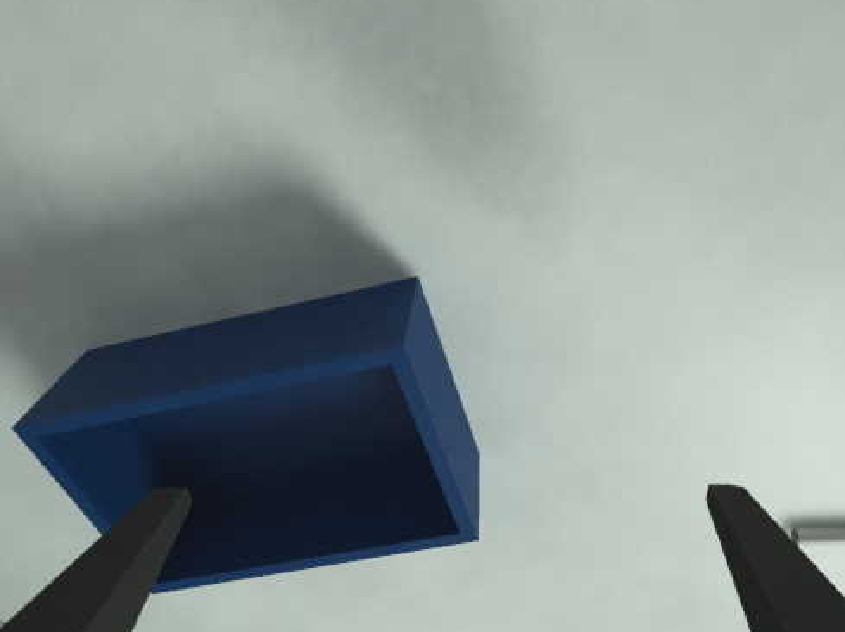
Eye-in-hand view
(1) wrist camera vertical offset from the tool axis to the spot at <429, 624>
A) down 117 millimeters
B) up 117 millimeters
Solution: A) down 117 millimeters
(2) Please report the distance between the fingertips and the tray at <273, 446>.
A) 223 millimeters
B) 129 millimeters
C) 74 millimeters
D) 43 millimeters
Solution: C) 74 millimeters
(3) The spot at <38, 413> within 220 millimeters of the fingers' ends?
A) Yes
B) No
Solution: A) Yes
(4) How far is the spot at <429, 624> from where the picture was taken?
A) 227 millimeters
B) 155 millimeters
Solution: A) 227 millimeters
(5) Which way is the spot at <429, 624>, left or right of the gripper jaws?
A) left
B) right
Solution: A) left
